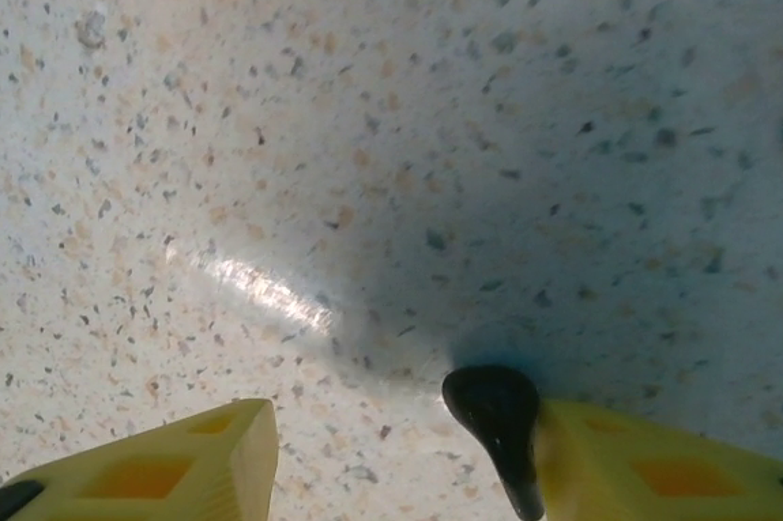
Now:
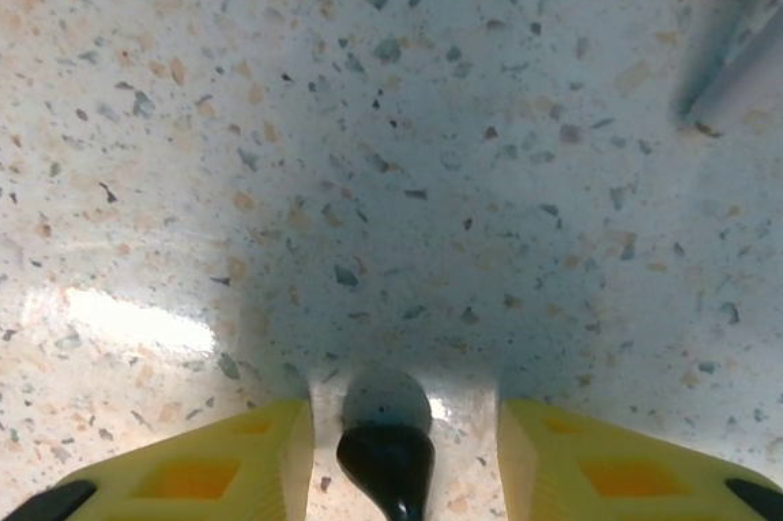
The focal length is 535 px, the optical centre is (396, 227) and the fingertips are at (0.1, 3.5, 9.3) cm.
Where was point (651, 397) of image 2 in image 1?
[725, 428]
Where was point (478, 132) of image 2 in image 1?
[576, 125]
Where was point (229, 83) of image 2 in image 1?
[367, 58]
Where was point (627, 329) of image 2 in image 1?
[703, 347]
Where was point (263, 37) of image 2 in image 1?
[401, 22]
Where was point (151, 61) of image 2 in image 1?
[312, 34]
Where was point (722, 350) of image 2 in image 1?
out of view
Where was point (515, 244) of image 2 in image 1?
[597, 237]
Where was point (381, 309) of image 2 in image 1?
[462, 276]
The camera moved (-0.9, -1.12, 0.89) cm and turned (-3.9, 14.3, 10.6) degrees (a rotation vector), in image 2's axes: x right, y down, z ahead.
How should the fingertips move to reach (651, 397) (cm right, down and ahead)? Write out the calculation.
Match in image 1: (725, 428)
Lens distortion: small
Without the rotation = (725, 428) rotated by (3.9, -14.3, -10.6) degrees = (582, 324)
Shift in y = 324 - 397 = -73 px
Pixels from centre = 324 - 227 = 97 px
Depth = (focal length * move down - pixels from centre * move ahead) / shift = (535 * (-1.12) - 97 * 0.89) / (-73) = (-599.2 - 86.33) / (-73) = -685.53 / (-73) = 9.4 cm
Right of the camera = (x - centre x) * depth / focal length = (651 - 396) * 9.4 / 535 = 4.5 cm
Down from the camera = (y - centre y) * depth / focal length = (397 - 227) * 9.4 / 535 = 3.0 cm
From the fingertips = (right, down, depth) - fingertips = (4.5, 3.0, 9.4) - (0.1, 3.5, 9.3) = (4.4, -0.5, 0.1) cm
Between the fingers? maybe
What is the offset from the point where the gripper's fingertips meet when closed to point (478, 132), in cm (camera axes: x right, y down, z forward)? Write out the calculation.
Match in image 1: (576, 125)
Lens distortion: small
Without the rotation = (576, 125) rotated by (3.9, -14.3, -10.6) degrees = (415, 74)
Shift in x = 415 - 478 = -63 px
Pixels from centre = 415 - 396 = 19 px
Depth = (focal length * move right - pixels from centre * move ahead) / shift = (535 * (-0.9) - 19 * 0.89) / (-63) = (-481.5 - 16.91) / (-63) = -498.41 / (-63) = 7.9 cm
Right of the camera = (x - centre x) * depth / focal length = (478 - 396) * 7.9 / 535 = 1.2 cm
Down from the camera = (y - centre y) * depth / focal length = (132 - 227) * 7.9 / 535 = -1.4 cm
From the fingertips = (right, down, depth) - fingertips = (1.2, -1.4, 7.9) - (0.1, 3.5, 9.3) = (1.1, -4.9, -1.4) cm
Between the fingers? no
